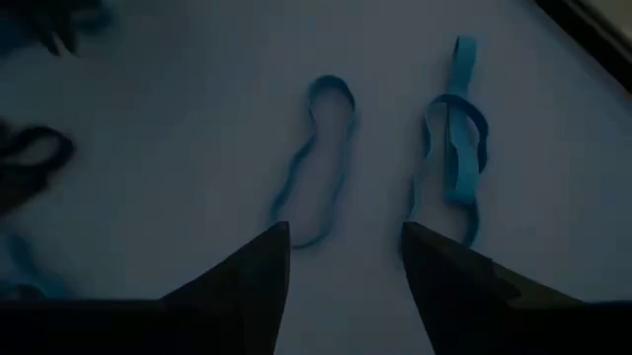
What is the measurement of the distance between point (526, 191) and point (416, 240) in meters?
0.213

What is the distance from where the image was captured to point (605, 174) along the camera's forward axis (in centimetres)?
25.7

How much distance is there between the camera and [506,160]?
0.264m

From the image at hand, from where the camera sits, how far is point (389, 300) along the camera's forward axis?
228 mm

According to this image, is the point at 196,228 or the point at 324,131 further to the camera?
the point at 324,131

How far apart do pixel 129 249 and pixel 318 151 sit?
16.8cm

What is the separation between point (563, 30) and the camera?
31.2cm

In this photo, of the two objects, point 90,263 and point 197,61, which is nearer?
point 90,263

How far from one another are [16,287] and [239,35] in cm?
27.5

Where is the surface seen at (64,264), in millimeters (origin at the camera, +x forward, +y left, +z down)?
(244, 195, 66)

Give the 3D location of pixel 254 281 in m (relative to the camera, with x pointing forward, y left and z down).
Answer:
(0.065, 0.013, 0.021)

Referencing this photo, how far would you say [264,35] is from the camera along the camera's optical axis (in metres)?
0.321

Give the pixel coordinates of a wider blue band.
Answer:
(453,148)

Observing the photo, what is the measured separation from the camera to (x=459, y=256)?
3.08 inches

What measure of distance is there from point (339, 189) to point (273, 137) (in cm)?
7.5

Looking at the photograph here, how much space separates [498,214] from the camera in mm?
248

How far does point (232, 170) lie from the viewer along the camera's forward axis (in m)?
0.268

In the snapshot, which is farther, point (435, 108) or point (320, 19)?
point (320, 19)
